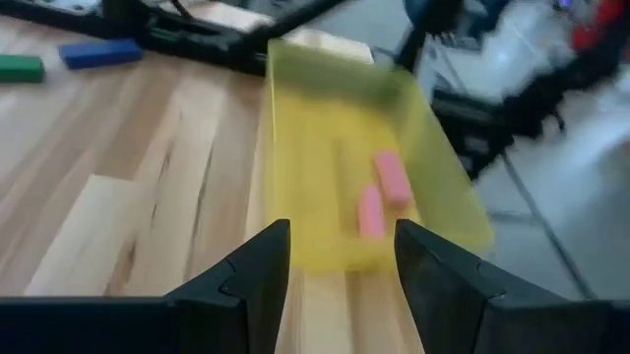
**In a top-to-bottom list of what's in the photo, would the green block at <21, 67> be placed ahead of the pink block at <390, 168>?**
Yes

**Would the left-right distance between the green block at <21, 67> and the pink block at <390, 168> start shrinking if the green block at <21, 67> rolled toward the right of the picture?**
Yes

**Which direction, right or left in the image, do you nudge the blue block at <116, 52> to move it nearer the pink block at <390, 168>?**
Right

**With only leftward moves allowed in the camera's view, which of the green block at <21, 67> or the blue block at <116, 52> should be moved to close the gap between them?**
The blue block

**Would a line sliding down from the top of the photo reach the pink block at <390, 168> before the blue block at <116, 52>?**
No

